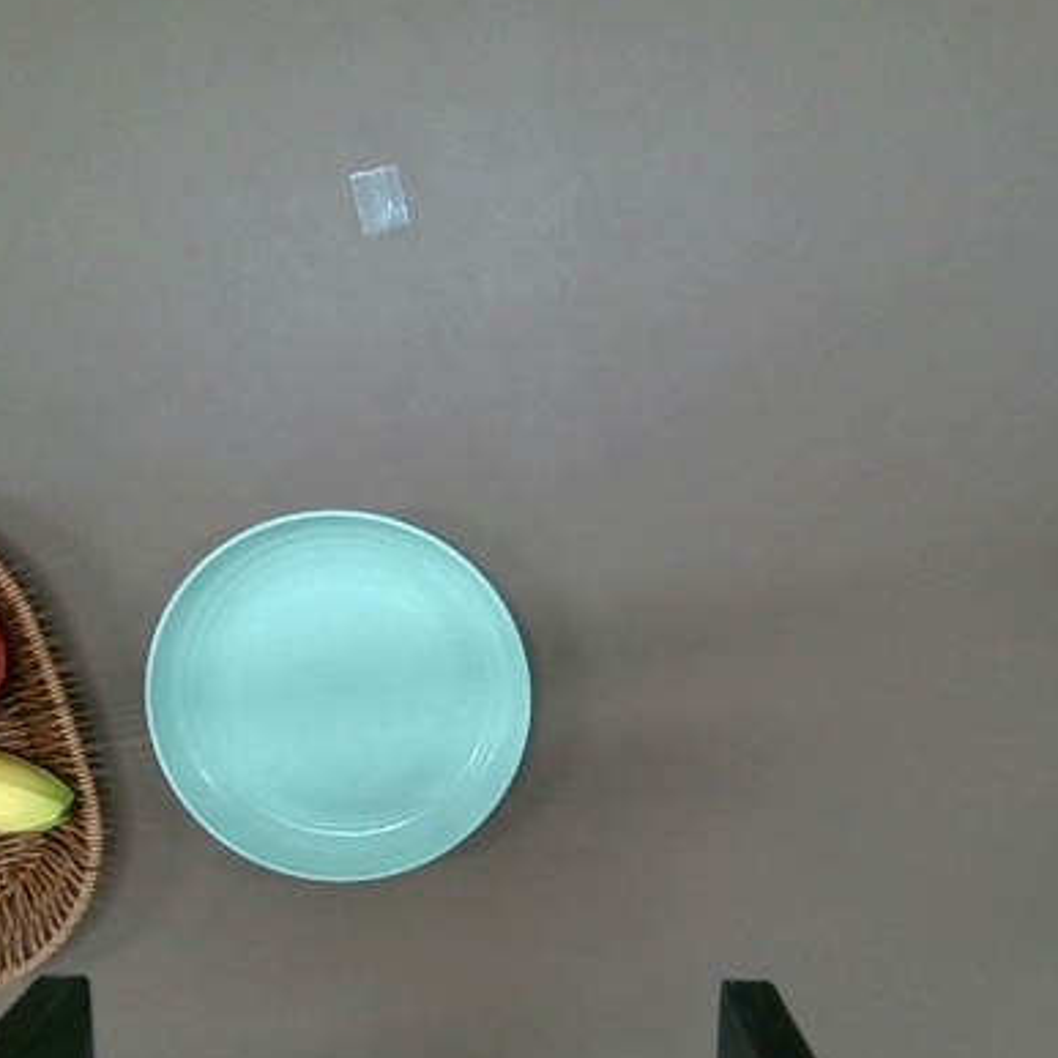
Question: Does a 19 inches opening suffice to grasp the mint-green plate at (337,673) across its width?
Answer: yes

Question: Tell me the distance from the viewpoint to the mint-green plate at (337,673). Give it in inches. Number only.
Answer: 22.1

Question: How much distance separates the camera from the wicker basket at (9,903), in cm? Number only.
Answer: 57.5

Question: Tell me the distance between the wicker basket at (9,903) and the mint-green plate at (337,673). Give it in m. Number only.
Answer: 0.222

